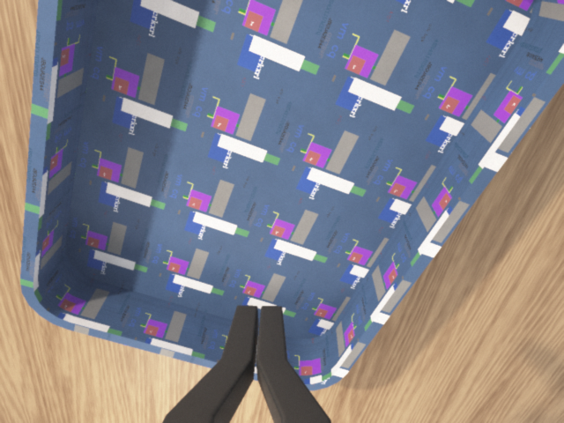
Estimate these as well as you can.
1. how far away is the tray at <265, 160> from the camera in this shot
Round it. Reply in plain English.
The tray at <265, 160> lies at roughly 25 centimeters from the camera.
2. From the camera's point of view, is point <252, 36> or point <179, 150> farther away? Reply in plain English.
Measured from the camera, the farther of point <179, 150> and point <252, 36> is point <179, 150>.
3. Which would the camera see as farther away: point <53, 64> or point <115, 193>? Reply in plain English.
Ranking point <53, 64> and point <115, 193> by depth, the farther comes out as point <115, 193>.
